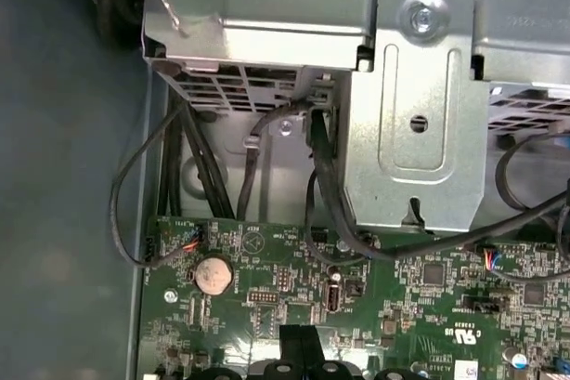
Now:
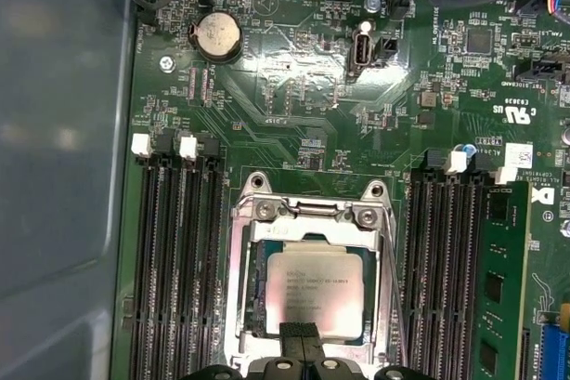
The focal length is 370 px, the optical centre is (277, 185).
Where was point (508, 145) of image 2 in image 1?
[457, 362]
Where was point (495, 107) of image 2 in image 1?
[446, 330]
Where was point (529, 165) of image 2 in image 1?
[475, 379]
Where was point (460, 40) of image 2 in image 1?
[418, 273]
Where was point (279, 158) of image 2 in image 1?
hidden
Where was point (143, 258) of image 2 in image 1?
out of view
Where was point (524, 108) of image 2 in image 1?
[470, 330]
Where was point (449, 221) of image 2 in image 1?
out of view
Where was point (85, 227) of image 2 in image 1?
out of view
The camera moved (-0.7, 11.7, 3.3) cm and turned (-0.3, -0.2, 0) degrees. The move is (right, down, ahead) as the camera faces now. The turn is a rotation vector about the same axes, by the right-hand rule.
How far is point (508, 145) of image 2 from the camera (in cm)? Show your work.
Same point in image 1: (457, 362)
Lens distortion: small
With the camera's turn undone = (457, 362) rotated by (0.3, 0.2, 0) degrees = (458, 360)
Disparity in y = 360 - 145 = 215 px
Pixels from centre = 360 - 185 = 175 px
Depth = (focal length * move down - pixels from centre * move ahead) / disparity = (370 * 11.7 - 175 * 3.3) / 215 = (4329 - 577.5) / 215 = 3751.5 / 215 = 17.4 cm
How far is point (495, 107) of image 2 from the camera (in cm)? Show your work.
Same point in image 1: (446, 330)
Lens distortion: small
With the camera's turn undone = (446, 330) rotated by (0.3, 0.2, 0) degrees = (447, 328)
Disparity in y = 328 - 107 = 221 px
Pixels from centre = 328 - 185 = 143 px
Depth = (focal length * move down - pixels from centre * move ahead) / disparity = (370 * 11.7 - 143 * 3.3) / 221 = (4329 - 471.9) / 221 = 3857.1 / 221 = 17.5 cm
